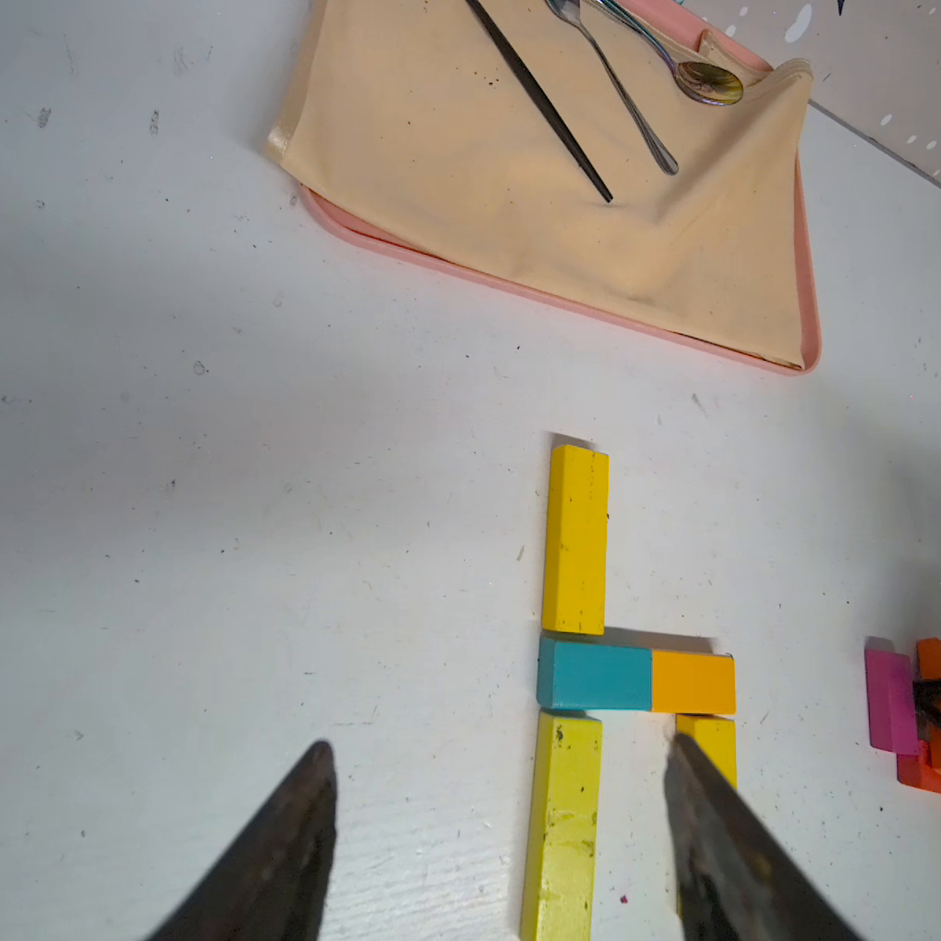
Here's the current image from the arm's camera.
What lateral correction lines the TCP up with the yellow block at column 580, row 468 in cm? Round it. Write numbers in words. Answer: Right five centimetres.
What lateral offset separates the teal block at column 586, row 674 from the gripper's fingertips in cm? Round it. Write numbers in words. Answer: Right four centimetres.
